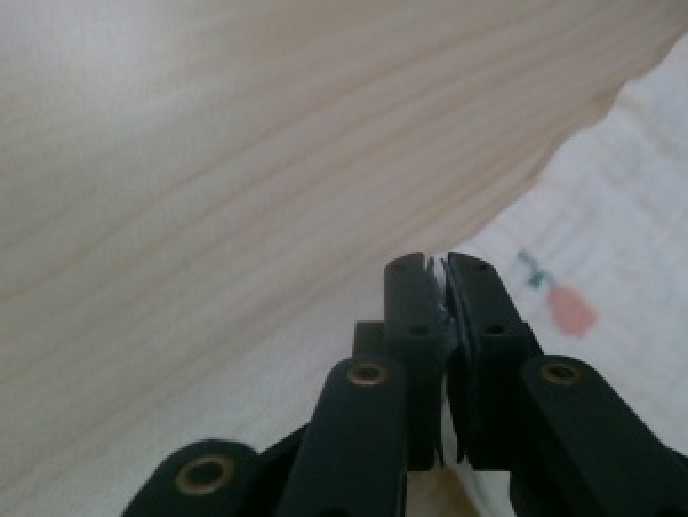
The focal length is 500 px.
<question>Distance from camera: which is greater, the spot at pixel (476, 40) or the spot at pixel (362, 158)?</question>
<answer>the spot at pixel (476, 40)</answer>
<question>When you look at this photo, can you tell me which of the two, the spot at pixel (259, 271) or the spot at pixel (56, 51), is positioned farther away from the camera that took it?</question>
<answer>the spot at pixel (56, 51)</answer>
<question>What distance is the spot at pixel (227, 490) from the camera at? A rough figure will do.</question>
<answer>5 centimeters</answer>
<question>Camera-to-spot at pixel (165, 186) range? A rough figure will do.</question>
<answer>13 centimeters</answer>
<question>If you stretched a string from the spot at pixel (476, 40) straight to the spot at pixel (227, 490), how long would it be? A rough figure will do.</question>
<answer>18 centimeters</answer>
<question>From where this photo was taken, how far away is the spot at pixel (161, 94)? A rough figure will do.</question>
<answer>15 centimeters</answer>
